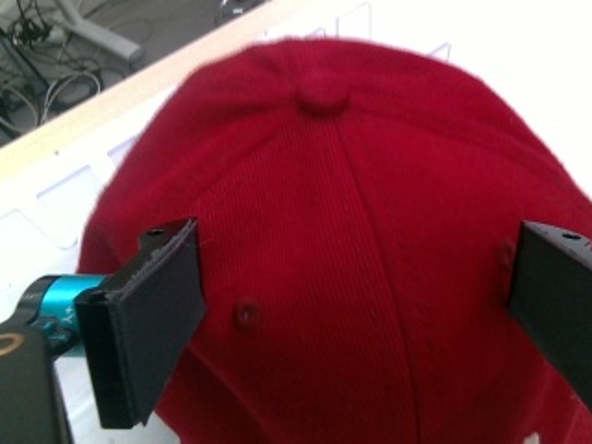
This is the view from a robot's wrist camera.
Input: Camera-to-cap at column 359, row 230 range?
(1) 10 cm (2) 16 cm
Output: 1
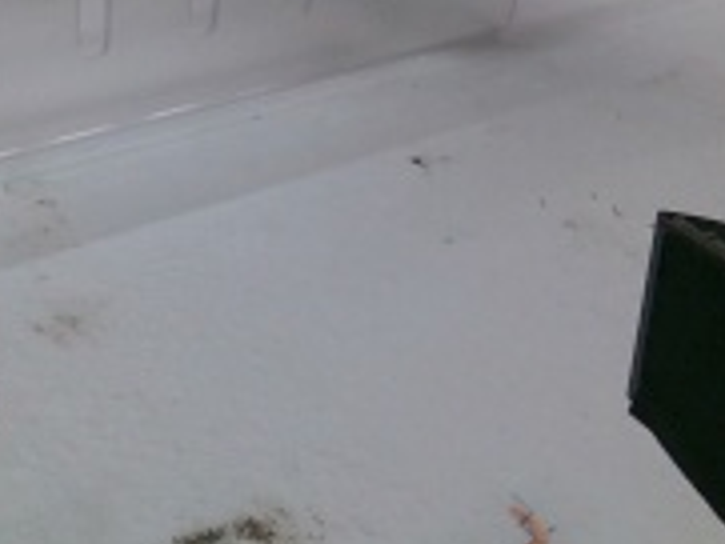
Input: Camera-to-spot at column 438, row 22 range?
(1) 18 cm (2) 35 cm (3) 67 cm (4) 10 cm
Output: 2
